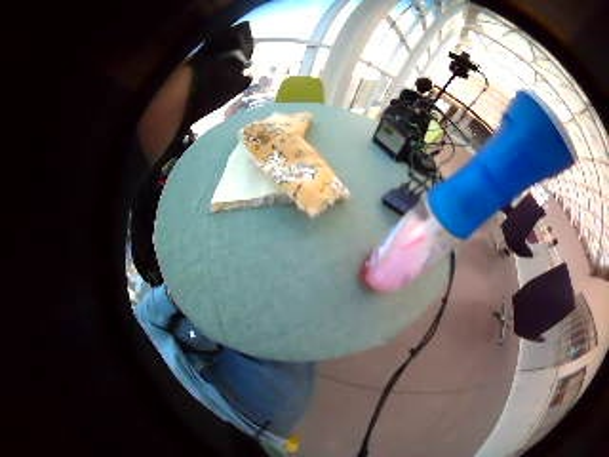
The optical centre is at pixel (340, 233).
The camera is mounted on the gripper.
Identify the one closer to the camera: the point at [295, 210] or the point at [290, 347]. point at [290, 347]
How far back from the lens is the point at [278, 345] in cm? 13.9
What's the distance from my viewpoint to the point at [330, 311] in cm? 17.7
